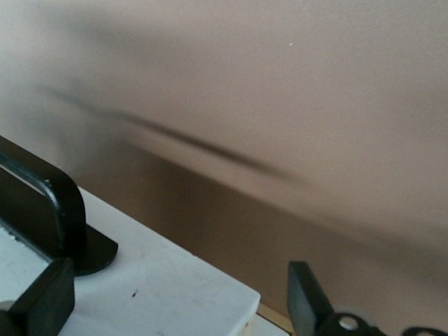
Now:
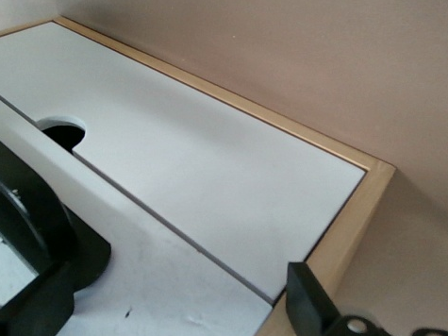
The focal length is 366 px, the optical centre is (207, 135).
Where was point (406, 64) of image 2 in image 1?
hidden
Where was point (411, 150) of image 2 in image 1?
hidden
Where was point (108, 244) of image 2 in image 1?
moved
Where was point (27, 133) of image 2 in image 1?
hidden
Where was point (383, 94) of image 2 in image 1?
hidden
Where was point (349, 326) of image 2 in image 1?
on the gripper
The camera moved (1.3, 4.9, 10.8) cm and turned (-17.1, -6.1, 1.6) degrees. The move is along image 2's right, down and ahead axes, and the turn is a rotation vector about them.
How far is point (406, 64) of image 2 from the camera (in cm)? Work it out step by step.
In image 1: hidden, so can't triangulate
Estimated depth: about 17.4 cm
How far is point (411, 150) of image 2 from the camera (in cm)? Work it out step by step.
In image 1: hidden, so can't triangulate
Estimated depth: about 19.3 cm
